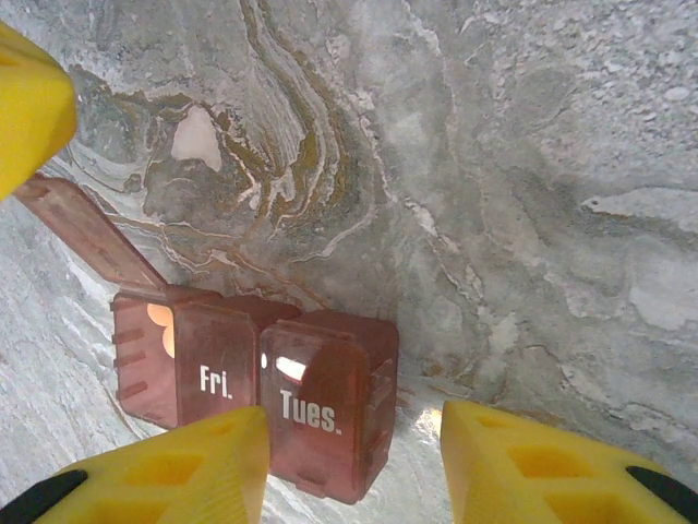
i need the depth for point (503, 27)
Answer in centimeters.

Approximately 8.9 cm.

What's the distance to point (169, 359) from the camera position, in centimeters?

Somewhere near 11.8 cm.

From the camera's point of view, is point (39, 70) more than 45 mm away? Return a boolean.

true

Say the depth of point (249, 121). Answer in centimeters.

Around 12.2 cm.

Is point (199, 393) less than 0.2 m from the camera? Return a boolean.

true

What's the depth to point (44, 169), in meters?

I'd estimate 0.170 m.

